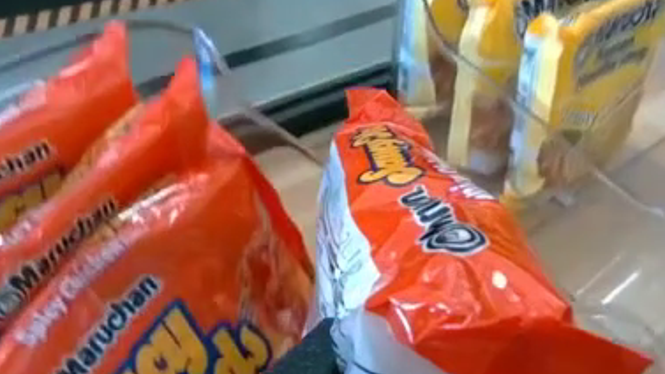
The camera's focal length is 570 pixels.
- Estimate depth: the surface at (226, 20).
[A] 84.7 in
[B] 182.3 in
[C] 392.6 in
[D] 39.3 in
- A
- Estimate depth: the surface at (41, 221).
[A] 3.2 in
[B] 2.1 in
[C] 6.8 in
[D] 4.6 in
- C
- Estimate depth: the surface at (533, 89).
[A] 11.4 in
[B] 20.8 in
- A
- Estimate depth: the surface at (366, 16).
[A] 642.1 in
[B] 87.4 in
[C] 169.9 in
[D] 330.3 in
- B
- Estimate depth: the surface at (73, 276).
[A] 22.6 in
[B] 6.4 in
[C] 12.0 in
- B
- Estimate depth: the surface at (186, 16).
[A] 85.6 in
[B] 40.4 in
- A
